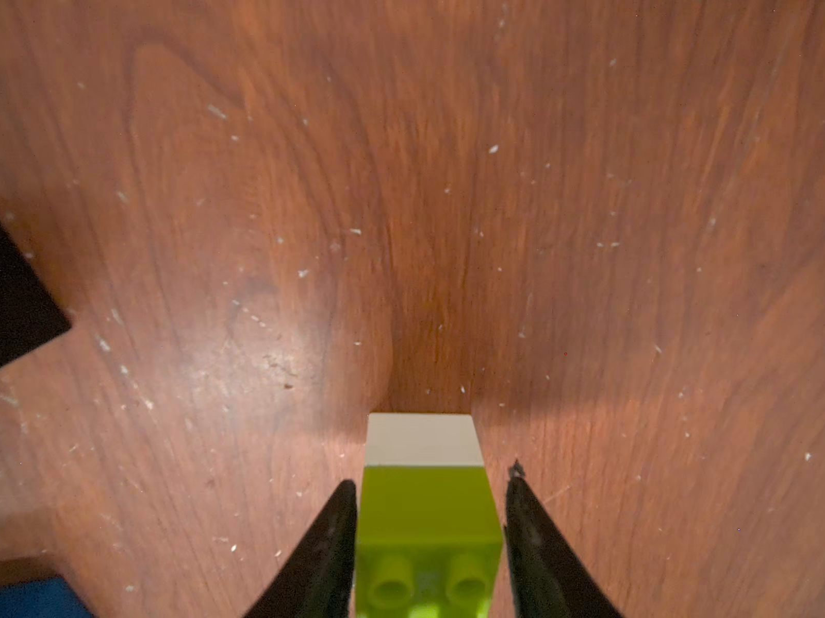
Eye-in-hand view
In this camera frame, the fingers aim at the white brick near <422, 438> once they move up.
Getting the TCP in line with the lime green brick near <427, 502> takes 0.4 cm to the left and 1.4 cm up.
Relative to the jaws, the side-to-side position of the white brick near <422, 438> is 0.6 cm to the left.
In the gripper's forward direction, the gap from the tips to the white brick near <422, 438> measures 1.2 cm.
